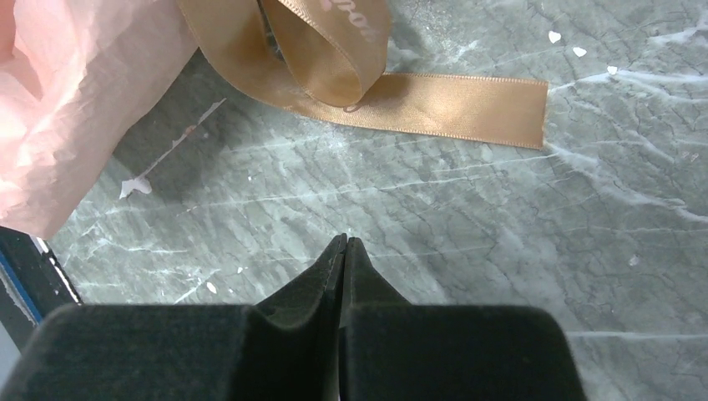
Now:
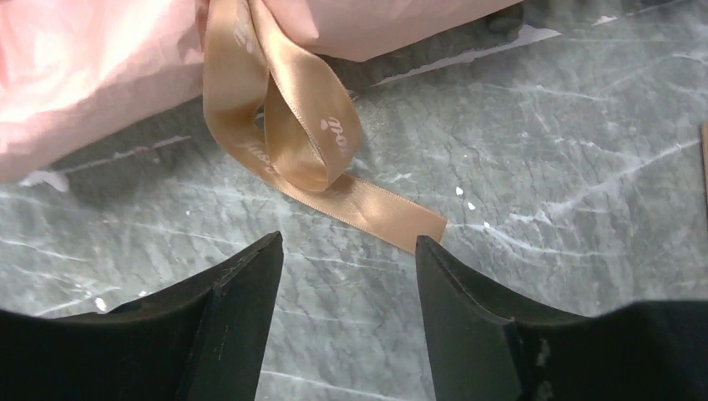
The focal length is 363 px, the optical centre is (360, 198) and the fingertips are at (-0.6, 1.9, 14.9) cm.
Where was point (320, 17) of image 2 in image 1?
out of view
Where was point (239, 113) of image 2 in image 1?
[245, 42]
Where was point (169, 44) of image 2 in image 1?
out of view
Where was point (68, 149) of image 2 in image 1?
[108, 145]
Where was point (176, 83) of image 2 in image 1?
[161, 29]
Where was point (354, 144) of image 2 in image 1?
[381, 23]
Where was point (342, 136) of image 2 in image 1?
[358, 13]
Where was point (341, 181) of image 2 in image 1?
[388, 83]
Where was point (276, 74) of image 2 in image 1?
out of view
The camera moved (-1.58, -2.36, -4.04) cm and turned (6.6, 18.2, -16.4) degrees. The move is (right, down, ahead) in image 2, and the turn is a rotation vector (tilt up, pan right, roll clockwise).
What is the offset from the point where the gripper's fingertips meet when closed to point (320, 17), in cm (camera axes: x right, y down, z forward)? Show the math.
Match in image 1: out of view, so can't triangulate
Depth ≈ 13.2 cm
Right of the camera = (x - centre x) · depth / focal length = (320 - 360) · 13.2 / 363 = -1.5 cm
Down from the camera = (y - centre y) · depth / focal length = (17 - 198) · 13.2 / 363 = -6.6 cm
Offset = (right, down, depth) - fingertips = (-1.5, -6.6, 13.2) - (-0.6, 1.9, 14.9) = (-0.9, -8.5, -1.7) cm
If I closed now, would that point be between the fingertips? no
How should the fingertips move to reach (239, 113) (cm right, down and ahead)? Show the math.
Match in image 1: (245, 42)
Lens distortion: small
Without the rotation = (245, 42) rotated by (-6.6, -18.2, 16.4) degrees = (162, 26)
Shift in y = 26 - 113 = -87 px
Pixels from centre = 26 - 198 = -172 px
Depth = (focal length · move down - pixels from centre · move ahead) / shift = (363 · (-2.36) - (-172) · (-4.04)) / (-87) = (-856.68 - 694.88) / (-87) = -1551.56 / (-87) = 17.8 cm
Right of the camera = (x - centre x) · depth / focal length = (239 - 360) · 17.8 / 363 = -5.9 cm
Down from the camera = (y - centre y) · depth / focal length = (113 - 198) · 17.8 / 363 = -4.2 cm
Offset = (right, down, depth) - fingertips = (-5.9, -4.2, 17.8) - (-0.6, 1.9, 14.9) = (-5.3, -6.1, 2.9) cm
If I closed now, would that point be between the fingertips? no
